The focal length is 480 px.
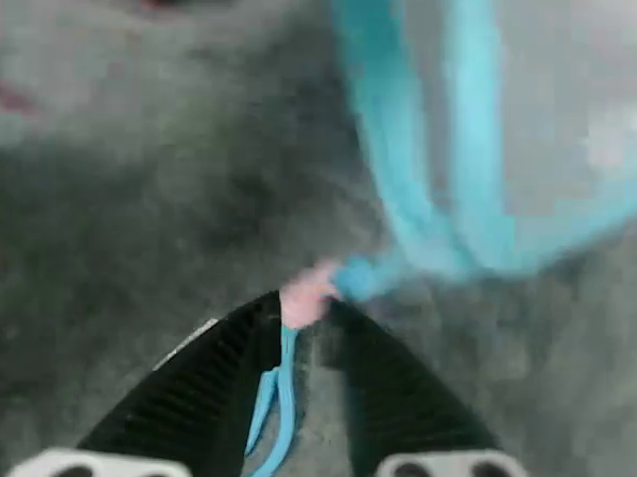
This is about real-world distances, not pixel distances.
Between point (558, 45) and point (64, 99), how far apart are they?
0.199 metres

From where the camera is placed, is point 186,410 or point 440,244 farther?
point 440,244

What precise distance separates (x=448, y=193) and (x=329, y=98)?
6.2 cm

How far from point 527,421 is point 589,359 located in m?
0.037

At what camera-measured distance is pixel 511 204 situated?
0.201 meters

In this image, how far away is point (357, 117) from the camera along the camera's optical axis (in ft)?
0.637

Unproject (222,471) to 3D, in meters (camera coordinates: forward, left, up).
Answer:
(0.084, 0.016, -0.040)

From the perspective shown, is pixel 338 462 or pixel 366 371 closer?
pixel 366 371

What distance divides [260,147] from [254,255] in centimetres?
4.3

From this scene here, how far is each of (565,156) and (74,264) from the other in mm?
203

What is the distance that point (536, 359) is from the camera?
203 millimetres

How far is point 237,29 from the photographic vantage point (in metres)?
0.189

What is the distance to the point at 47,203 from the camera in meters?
0.185

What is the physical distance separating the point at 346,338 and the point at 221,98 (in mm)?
116

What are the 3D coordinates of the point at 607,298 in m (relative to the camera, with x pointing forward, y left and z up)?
(0.206, -0.123, -0.025)

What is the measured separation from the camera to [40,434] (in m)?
0.188

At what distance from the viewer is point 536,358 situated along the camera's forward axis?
203 millimetres

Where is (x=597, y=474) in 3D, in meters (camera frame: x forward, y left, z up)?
(0.206, -0.119, -0.101)

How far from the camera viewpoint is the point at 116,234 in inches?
7.38

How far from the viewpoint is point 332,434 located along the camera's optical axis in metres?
0.196

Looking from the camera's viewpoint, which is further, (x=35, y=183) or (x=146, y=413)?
(x=35, y=183)
